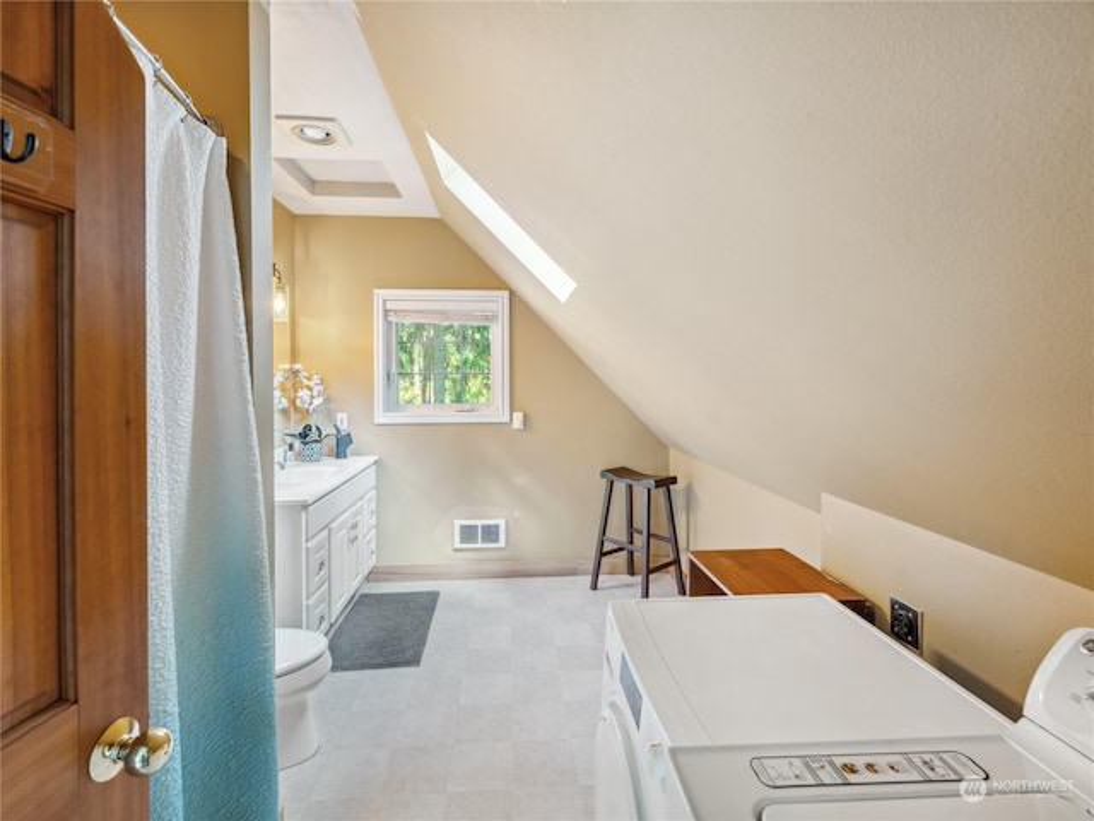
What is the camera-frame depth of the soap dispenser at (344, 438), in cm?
336.7
